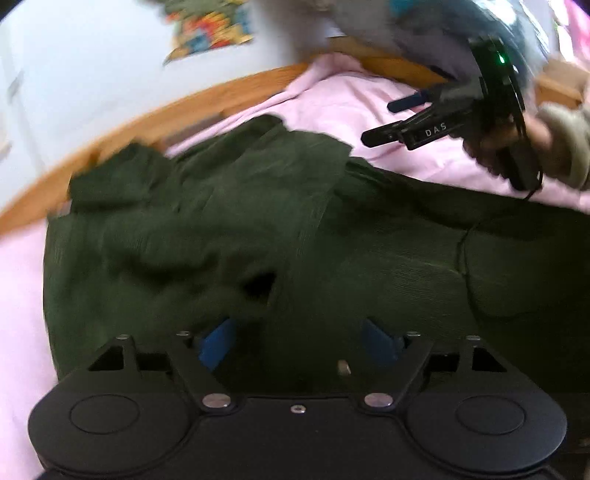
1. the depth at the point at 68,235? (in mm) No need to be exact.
Somewhere near 285mm.
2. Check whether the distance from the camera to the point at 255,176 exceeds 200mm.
Yes.
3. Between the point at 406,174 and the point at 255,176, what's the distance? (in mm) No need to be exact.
I'd say 212mm.
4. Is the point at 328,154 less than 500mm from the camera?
Yes.
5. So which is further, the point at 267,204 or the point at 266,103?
Probably the point at 266,103.
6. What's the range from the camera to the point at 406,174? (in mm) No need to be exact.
The point at 406,174 sits about 354mm away.
